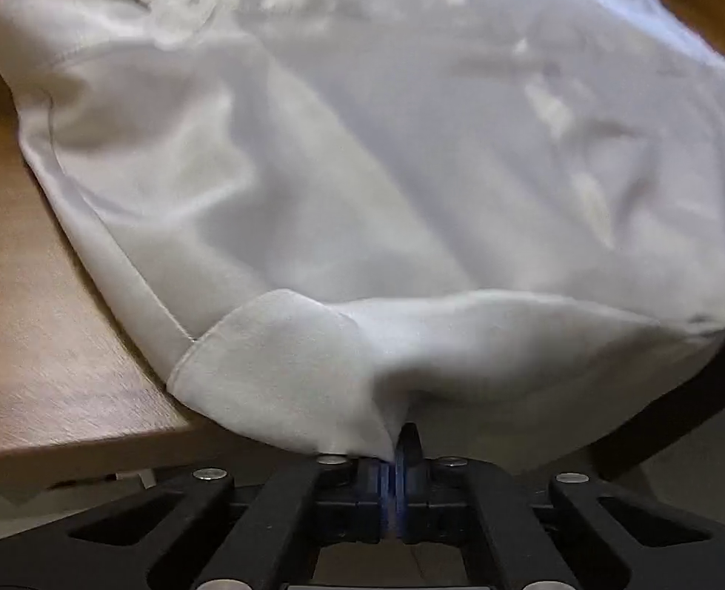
**How far from the white collared shirt @ (411, 140) is the point at (32, 310)? Tell me briefly.**
The distance is about 157 millimetres.

**Is the point at (318, 366) nearer the camera than the white collared shirt @ (411, 140) is?**
Yes

**Of the point at (145, 52) and the point at (236, 289), which lies nearer to the camera? Tell me briefly.**
The point at (236, 289) is nearer the lens.

**Give me the depth of the point at (364, 57). Tell me briefly.**
Around 254 millimetres.

